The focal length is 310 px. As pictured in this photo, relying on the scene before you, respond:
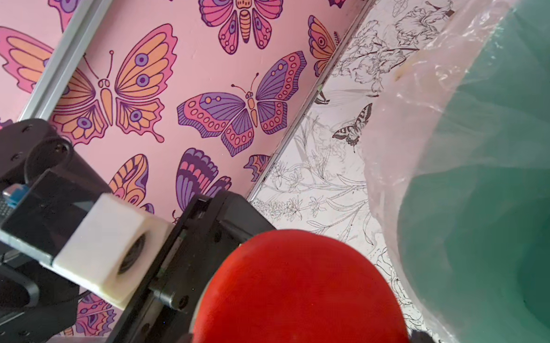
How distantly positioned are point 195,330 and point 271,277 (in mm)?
24

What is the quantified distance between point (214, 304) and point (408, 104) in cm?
15.6

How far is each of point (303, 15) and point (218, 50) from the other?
0.197m

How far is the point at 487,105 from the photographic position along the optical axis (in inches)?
6.88

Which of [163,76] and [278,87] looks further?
[278,87]

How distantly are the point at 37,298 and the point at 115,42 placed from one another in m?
0.422

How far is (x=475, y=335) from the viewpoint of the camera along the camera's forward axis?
0.133m

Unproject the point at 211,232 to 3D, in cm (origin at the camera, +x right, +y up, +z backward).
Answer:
(-3.7, -3.5, -19.6)

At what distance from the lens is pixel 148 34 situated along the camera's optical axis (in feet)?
1.803

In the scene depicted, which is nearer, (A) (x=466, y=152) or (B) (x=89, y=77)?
(A) (x=466, y=152)

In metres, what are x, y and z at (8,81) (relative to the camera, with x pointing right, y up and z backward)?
(-0.384, 0.122, -0.498)

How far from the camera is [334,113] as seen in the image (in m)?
0.608

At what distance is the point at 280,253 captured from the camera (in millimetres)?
93

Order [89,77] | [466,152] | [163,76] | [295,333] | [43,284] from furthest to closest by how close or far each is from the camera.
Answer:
[163,76] > [89,77] > [43,284] > [466,152] > [295,333]

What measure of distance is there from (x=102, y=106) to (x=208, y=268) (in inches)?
18.56

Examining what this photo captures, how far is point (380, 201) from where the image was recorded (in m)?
0.187

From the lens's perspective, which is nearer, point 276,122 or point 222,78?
point 222,78

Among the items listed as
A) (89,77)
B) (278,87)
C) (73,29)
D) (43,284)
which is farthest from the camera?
(278,87)

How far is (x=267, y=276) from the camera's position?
90 mm

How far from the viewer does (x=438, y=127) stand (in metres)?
0.174

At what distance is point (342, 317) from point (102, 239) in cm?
9.2

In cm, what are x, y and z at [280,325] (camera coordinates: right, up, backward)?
(0.2, -3.9, -8.5)

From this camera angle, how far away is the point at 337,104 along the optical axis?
2.003 ft
